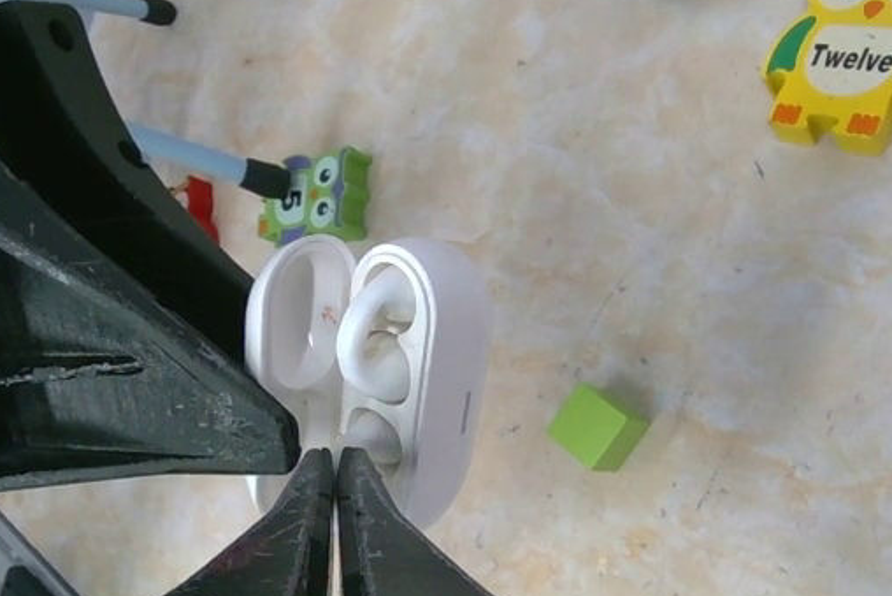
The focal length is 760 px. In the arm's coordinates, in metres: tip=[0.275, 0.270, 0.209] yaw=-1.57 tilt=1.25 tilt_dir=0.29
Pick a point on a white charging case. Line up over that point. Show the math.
White charging case: at (313, 282)
Spot straight below the gripper: (668, 516)
Gap right in the picture ≈ 0.000 m
Gap up in the picture ≈ 0.035 m
Picture right, in the arm's axes = (cos(yaw), sin(yaw)) = (cos(-1.57), sin(-1.57)) = (0.001, -1.000)
Picture up, in the arm's axes = (-sin(yaw), cos(yaw)) = (1.000, 0.001)
Move = gap right * picture right + gap up * picture up = 0.000 * (0.001, -1.000) + 0.035 * (1.000, 0.001) = (0.035, 0.000) m
Goal = tip + move = (0.275, 0.270) + (0.035, 0.000) = (0.310, 0.270) m
Distance to move = sqrt(0.035^2 + 0.000^2) = 0.035 m
Already lined up (within 0.02 m)? 0.035 >= 0.02, so no
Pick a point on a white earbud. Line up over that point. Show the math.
White earbud: at (371, 357)
Spot straight below the gripper: (668, 516)
Gap right in the picture ≈ 0.010 m (measured parallel to the ground, though from here the point appears left of the landing spot)
Gap up in the picture ≈ 0.019 m
Picture right, in the arm's axes = (cos(yaw), sin(yaw)) = (cos(-1.57), sin(-1.57)) = (0.001, -1.000)
Picture up, in the arm's axes = (-sin(yaw), cos(yaw)) = (1.000, 0.001)
Move = gap right * picture right + gap up * picture up = 0.010 * (0.001, -1.000) + 0.019 * (1.000, 0.001) = (0.019, -0.010) m
Goal = tip + move = (0.275, 0.270) + (0.019, -0.010) = (0.294, 0.260) m
Distance to move = sqrt(0.019^2 + (-0.010)^2) = 0.021 m
Already lined up (within 0.02 m)? 0.021 >= 0.02, so no
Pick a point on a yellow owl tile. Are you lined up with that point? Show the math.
Yellow owl tile: at (857, 64)
Spot straight below the gripper: (668, 516)
Gap right in the picture ≈ 0.089 m
Gap up in the picture ≈ 0.147 m
Picture right, in the arm's axes = (cos(yaw), sin(yaw)) = (cos(-1.57), sin(-1.57)) = (0.001, -1.000)
Picture up, in the arm's axes = (-sin(yaw), cos(yaw)) = (1.000, 0.001)
Move = gap right * picture right + gap up * picture up = 0.089 * (0.001, -1.000) + 0.147 * (1.000, 0.001) = (0.147, -0.089) m
Goal = tip + move = (0.275, 0.270) + (0.147, -0.089) = (0.422, 0.181) m
Distance to move = sqrt(0.147^2 + (-0.089)^2) = 0.172 m
Lined up (within 0.02 m)? 0.172 >= 0.02, so no
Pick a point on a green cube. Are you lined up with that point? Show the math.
Green cube: at (597, 428)
Spot straight below the gripper: (668, 516)
Gap right in the picture ≈ -0.015 m
Gap up in the picture ≈ 0.032 m
Picture right, in the arm's axes = (cos(yaw), sin(yaw)) = (cos(-1.57), sin(-1.57)) = (0.001, -1.000)
Picture up, in the arm's axes = (-sin(yaw), cos(yaw)) = (1.000, 0.001)
Move = gap right * picture right + gap up * picture up = -0.015 * (0.001, -1.000) + 0.032 * (1.000, 0.001) = (0.032, 0.015) m
Goal = tip + move = (0.275, 0.270) + (0.032, 0.015) = (0.307, 0.285) m
Distance to move = sqrt(0.032^2 + 0.015^2) = 0.035 m
Lined up (within 0.02 m)? 0.035 >= 0.02, so no
